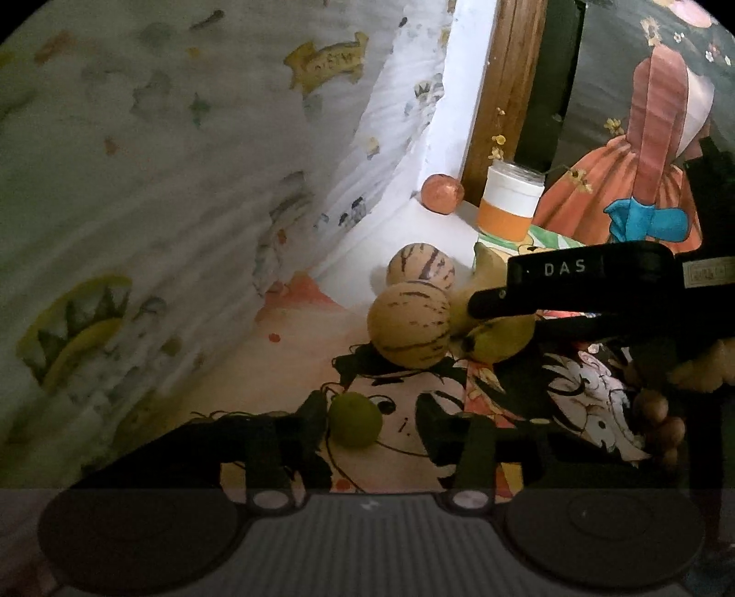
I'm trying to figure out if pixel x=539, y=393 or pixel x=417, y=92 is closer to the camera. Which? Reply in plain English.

Looks like pixel x=539, y=393.

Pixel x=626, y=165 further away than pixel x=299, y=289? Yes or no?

Yes.

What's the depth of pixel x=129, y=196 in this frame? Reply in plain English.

Estimated at 0.065m.

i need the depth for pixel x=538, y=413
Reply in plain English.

Its depth is about 0.192m.

